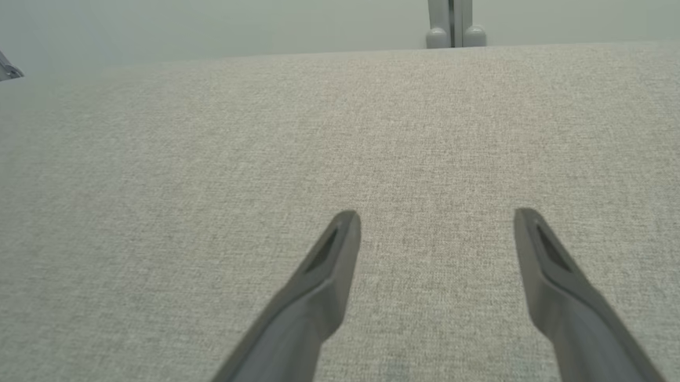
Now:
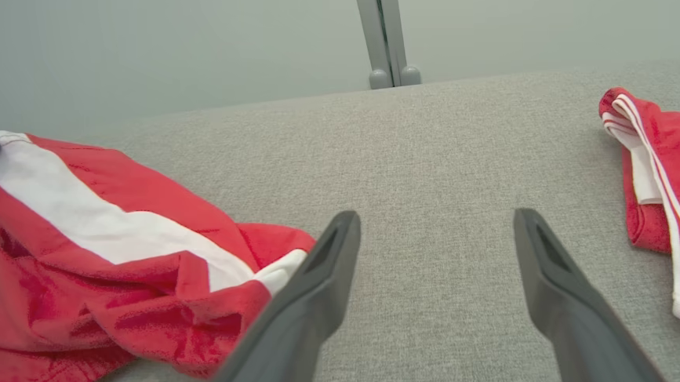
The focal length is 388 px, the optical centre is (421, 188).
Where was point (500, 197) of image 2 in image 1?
[630, 219]
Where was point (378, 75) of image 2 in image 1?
[437, 34]
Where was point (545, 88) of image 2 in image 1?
[671, 64]
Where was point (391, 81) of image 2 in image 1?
[451, 42]
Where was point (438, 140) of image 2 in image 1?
[531, 123]
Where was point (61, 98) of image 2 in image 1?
[98, 35]
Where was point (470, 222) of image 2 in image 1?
[587, 255]
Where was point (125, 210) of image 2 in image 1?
moved
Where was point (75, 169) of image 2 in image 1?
moved
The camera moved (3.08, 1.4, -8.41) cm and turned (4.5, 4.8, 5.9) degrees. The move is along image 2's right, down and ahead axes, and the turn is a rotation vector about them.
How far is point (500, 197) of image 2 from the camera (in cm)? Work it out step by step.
In image 1: (630, 219)
Lens distortion: small
With the camera's turn undone = (630, 219) rotated by (-4.5, -4.8, -5.9) degrees = (595, 229)
Shift in x = 595 - 500 = 95 px
Pixels from centre = 595 - 421 = 174 px
Depth = (focal length * move right - pixels from centre * move ahead) / shift = (388 * 3.08 - 174 * (-8.41)) / 95 = (1195.04 - (-1463.34)) / 95 = 2658.38 / 95 = 28.0 cm
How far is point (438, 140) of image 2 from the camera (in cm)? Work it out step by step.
In image 1: (531, 123)
Lens distortion: small
With the camera's turn undone = (531, 123) rotated by (-4.5, -4.8, -5.9) degrees = (490, 146)
Shift in x = 490 - 438 = 52 px
Pixels from centre = 490 - 421 = 69 px
Depth = (focal length * move right - pixels from centre * move ahead) / shift = (388 * 3.08 - 69 * (-8.41)) / 52 = (1195.04 - (-580.29)) / 52 = 1775.33 / 52 = 34.1 cm
